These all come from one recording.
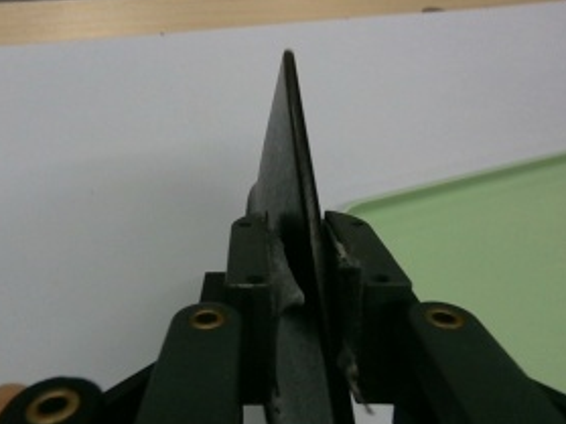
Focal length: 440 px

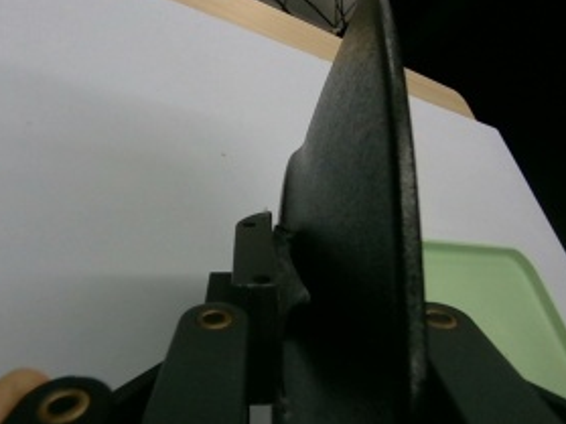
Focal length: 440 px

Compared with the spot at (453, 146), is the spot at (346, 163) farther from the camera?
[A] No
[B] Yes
A
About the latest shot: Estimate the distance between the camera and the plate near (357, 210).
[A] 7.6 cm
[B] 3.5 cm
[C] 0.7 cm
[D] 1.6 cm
A
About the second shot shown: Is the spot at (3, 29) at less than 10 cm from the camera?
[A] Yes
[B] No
B
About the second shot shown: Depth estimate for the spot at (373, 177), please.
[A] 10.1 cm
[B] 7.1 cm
B
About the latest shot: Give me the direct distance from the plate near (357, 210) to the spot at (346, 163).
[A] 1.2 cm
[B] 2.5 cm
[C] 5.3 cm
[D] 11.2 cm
A
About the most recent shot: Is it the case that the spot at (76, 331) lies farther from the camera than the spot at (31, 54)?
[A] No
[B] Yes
A
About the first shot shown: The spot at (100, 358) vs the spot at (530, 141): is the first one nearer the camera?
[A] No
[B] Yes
B
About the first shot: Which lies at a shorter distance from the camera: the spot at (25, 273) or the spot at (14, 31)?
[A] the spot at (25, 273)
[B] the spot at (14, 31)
A
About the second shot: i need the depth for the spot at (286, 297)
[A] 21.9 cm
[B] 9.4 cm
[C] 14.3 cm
B
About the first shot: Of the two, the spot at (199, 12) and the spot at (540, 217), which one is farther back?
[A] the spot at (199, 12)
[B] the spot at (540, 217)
A
